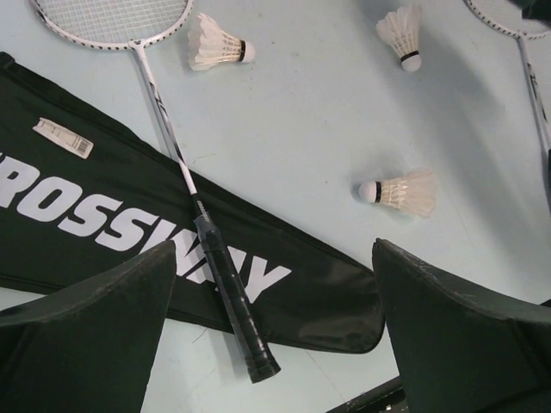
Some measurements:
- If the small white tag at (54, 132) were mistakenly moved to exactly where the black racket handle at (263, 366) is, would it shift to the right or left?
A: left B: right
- B
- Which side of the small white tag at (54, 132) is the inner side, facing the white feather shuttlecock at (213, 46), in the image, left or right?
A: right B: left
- A
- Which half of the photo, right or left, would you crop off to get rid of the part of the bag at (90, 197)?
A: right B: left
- B
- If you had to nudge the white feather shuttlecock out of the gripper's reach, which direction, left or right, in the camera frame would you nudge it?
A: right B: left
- B
